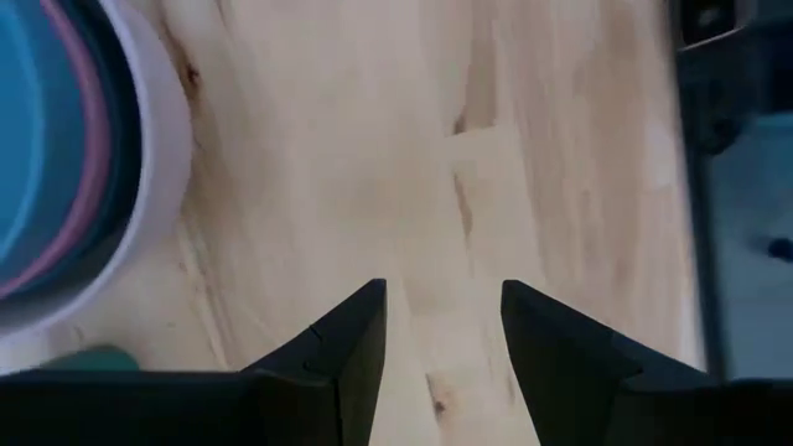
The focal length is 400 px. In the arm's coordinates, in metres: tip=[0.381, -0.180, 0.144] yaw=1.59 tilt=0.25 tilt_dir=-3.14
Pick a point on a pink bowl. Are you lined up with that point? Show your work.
Pink bowl: pixel (83, 209)
Where the gripper would land: (415, 231)
Gap right in the image ≈ -0.143 m
Gap up in the image ≈ 0.021 m
Image right, in the arm's axes = (cos(yaw), sin(yaw)) = (cos(1.59), sin(1.59)) = (-0.019, 1.000)
Image up, in the arm's axes = (-sin(yaw), cos(yaw)) = (-1.000, -0.019)
Move = gap right × image right + gap up × image up = -0.143 × (-0.019, 1.000) + 0.021 × (-1.000, -0.019) = (-0.018, -0.143) m
Target = tip + move = (0.381, -0.180) + (-0.018, -0.143) = (0.363, -0.323) m
Length of the move = √((-0.018)² + (-0.143)²) = 0.144 m
Lined up (within 0.02 m)? 0.144 ≥ 0.02, so no
